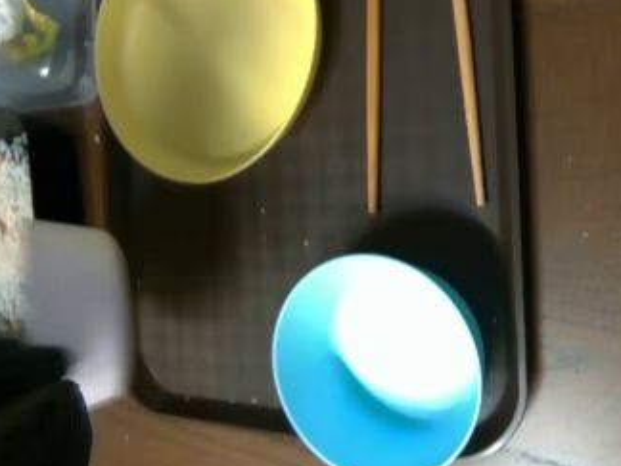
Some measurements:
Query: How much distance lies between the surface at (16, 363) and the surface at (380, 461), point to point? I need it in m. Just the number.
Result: 0.188
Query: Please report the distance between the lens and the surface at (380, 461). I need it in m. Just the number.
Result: 0.339
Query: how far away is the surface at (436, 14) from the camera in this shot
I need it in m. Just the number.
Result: 0.332
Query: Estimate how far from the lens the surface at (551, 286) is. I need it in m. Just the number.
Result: 0.313
